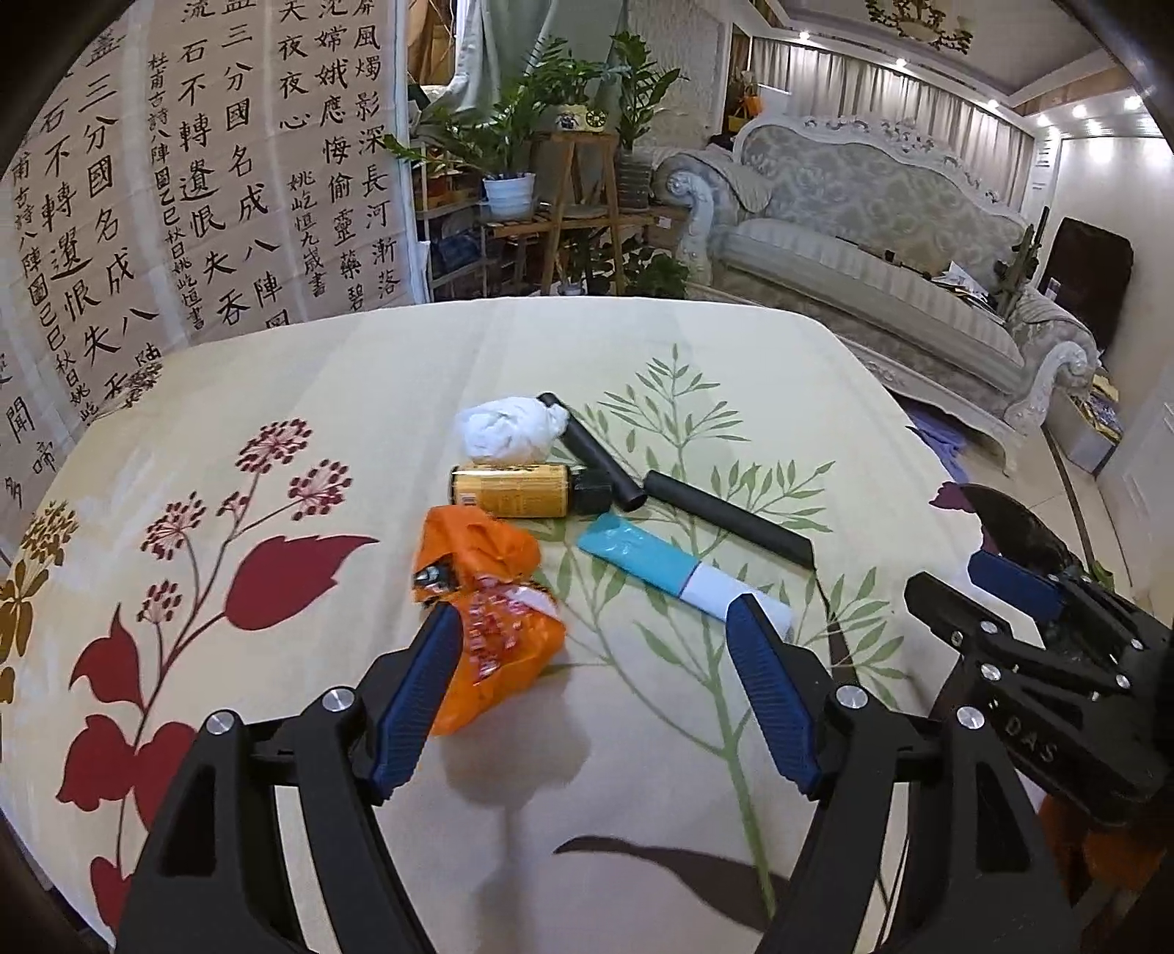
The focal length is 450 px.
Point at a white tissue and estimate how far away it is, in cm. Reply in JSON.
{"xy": [515, 432], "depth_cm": 19.6}
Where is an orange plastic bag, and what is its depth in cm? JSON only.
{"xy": [475, 561], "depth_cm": 13.5}
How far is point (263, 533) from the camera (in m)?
0.18
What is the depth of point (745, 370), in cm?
30.7
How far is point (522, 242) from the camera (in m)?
1.32
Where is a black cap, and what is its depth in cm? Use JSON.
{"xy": [588, 485], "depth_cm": 19.5}
